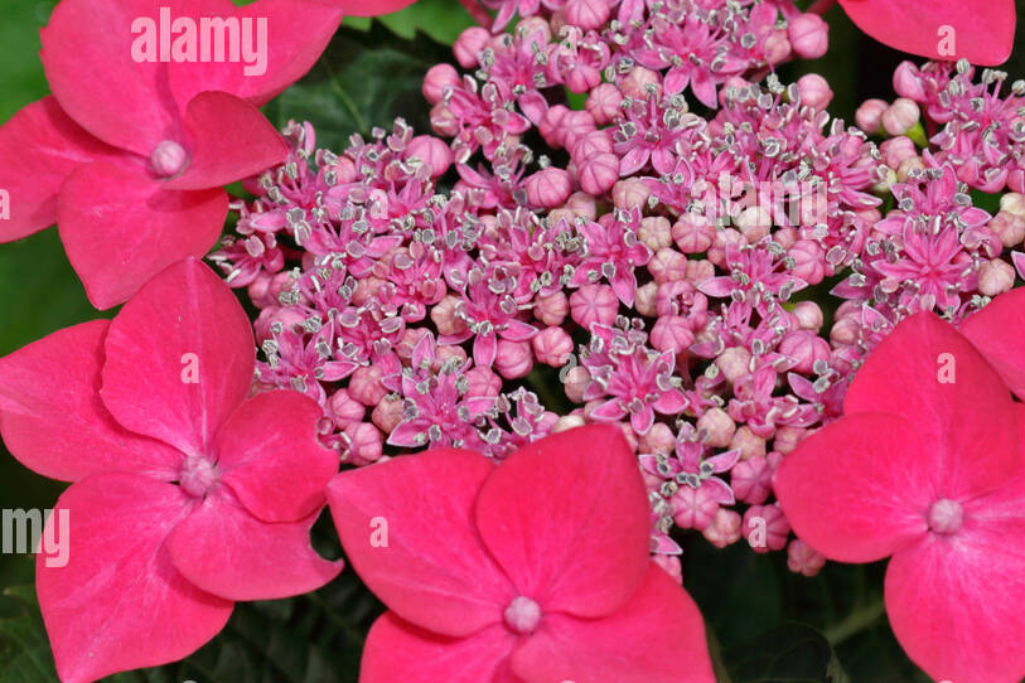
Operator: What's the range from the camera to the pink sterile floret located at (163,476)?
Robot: about 0.25 metres
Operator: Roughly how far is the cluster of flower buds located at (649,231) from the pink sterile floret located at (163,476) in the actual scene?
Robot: about 0.06 metres
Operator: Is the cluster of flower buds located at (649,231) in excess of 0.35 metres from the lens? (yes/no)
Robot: no
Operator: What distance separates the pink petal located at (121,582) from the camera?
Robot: about 0.24 metres
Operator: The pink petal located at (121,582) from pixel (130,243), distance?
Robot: about 0.04 metres
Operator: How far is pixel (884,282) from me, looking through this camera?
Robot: about 0.25 metres
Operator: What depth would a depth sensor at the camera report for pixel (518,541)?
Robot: about 0.23 metres
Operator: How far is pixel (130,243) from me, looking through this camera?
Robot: about 0.26 metres
